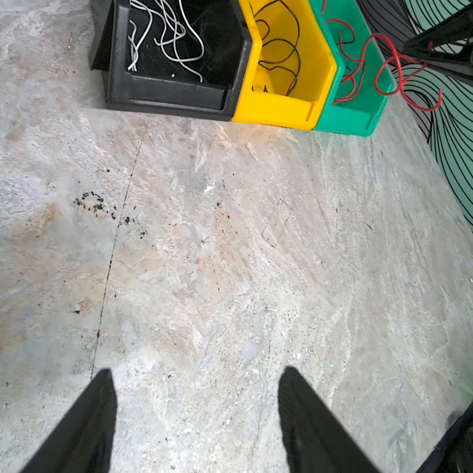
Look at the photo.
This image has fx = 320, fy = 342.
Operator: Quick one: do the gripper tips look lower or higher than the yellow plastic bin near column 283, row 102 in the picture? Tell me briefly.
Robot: The gripper tips are lower in the picture.
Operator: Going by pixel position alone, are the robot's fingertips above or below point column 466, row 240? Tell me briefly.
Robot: In the image, the robot's fingertips are below point column 466, row 240.
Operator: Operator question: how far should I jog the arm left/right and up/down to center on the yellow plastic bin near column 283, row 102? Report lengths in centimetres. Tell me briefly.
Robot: Move 9 cm to the right and 2 cm up.
